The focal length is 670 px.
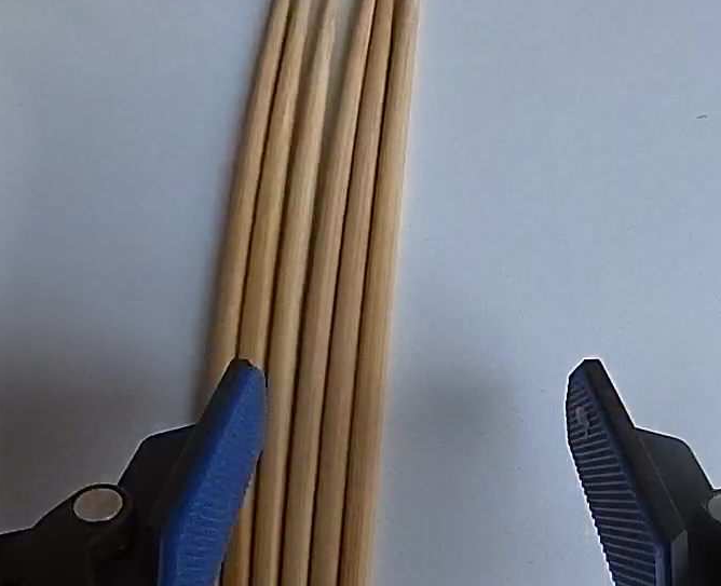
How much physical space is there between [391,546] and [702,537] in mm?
82

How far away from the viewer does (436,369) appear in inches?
5.96

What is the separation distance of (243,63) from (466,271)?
10.0 cm

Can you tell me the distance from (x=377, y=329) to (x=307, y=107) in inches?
2.67

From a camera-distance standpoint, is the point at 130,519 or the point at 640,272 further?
the point at 640,272

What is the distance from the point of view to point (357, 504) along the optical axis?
144mm

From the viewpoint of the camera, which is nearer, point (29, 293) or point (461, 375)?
point (461, 375)

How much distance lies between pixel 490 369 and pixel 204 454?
0.245 feet

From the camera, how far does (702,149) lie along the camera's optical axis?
148 mm

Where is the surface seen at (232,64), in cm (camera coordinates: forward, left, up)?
(19.9, 4.1, 7.1)

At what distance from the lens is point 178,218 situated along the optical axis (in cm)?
18.5

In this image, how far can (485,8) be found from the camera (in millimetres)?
179

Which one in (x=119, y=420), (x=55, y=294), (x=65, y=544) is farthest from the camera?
(x=55, y=294)

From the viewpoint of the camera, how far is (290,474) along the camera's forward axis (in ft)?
0.489

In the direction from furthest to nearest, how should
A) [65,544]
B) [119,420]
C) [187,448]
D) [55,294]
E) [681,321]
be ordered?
[55,294] > [119,420] > [681,321] > [187,448] > [65,544]

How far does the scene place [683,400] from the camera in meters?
0.133

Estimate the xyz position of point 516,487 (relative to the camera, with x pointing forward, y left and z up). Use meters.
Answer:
(0.138, -0.033, -0.043)

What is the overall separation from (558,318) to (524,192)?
33mm

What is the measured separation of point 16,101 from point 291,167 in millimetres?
133

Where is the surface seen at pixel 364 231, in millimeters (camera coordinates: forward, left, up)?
(163, -1, 15)

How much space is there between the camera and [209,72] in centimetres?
20.1

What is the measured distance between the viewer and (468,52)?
0.576 ft

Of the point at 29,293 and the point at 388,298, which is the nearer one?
the point at 388,298
